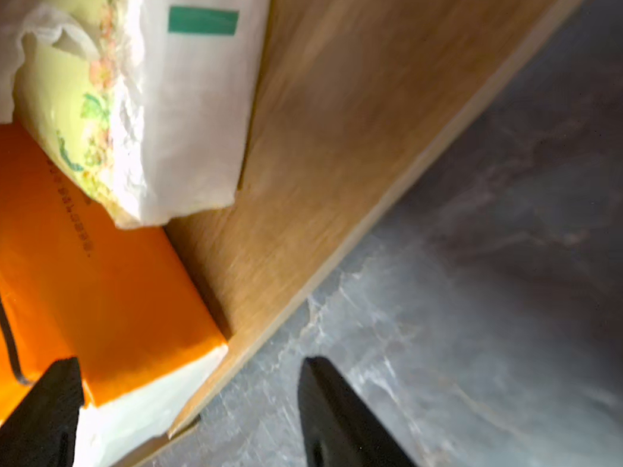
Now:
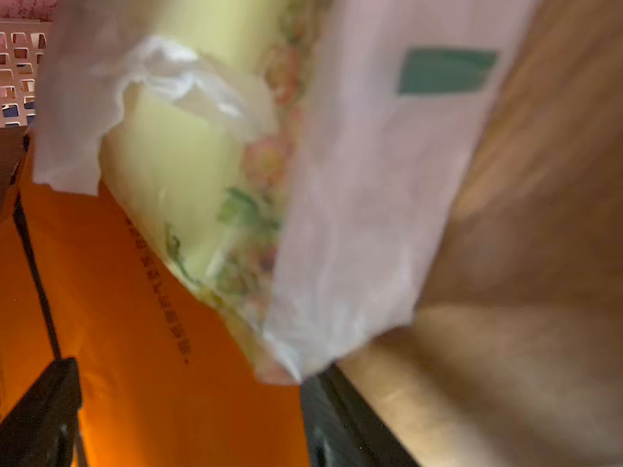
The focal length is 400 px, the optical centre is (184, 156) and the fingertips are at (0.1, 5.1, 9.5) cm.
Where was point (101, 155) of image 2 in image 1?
[13, 93]
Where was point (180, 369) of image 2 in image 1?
[84, 260]
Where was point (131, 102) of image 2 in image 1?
[30, 50]
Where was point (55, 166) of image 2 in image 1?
out of view
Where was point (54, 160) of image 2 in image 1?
out of view
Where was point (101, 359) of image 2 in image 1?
[21, 252]
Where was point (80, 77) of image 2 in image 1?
out of view
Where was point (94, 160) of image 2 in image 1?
[9, 96]
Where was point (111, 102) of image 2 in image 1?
[15, 49]
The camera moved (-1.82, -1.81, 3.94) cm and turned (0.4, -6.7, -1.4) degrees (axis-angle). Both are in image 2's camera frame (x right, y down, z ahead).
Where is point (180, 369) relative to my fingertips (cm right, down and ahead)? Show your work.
Match in image 1: (84, 260)
Lens distortion: small
Corrected for the turn = (84, 260) rotated by (-0.4, 6.7, 1.4) degrees = (130, 259)
Disparity in y = 259 - 369 = -110 px
Pixels from centre = 259 - 156 = 103 px
Depth = (focal length · move down - pixels from centre · move ahead) / disparity = (400 · (-1.81) - 103 · 3.94) / (-110) = (-724 - 405.82) / (-110) = -1129.82 / (-110) = 10.3 cm
Right of the camera ≈ -0.1 cm
Down from the camera ≈ 5.1 cm
From the fingertips = (right, down, depth) - fingertips = (-0.1, 5.1, 10.3) - (0.1, 5.1, 9.5) = (-0.2, 0.0, 0.8) cm
Between the fingers? maybe
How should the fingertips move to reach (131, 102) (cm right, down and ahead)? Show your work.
Match in image 1: (30, 50)
Lens distortion: small, but non-square pixels can throw off triangulation
Depth by eye ≈ 7.8 cm
Right of the camera = (x - centre x) · depth / focal length = (131 - 184) · 7.8 / 400 = -1.0 cm
Down from the camera = (y - centre y) · depth / focal length = (102 - 156) · 7.8 / 400 = -1.1 cm
From the fingertips = (right, down, depth) - fingertips = (-1.0, -1.1, 7.8) - (0.1, 5.1, 9.5) = (-1.1, -6.2, -1.7) cm
Between the fingers? no
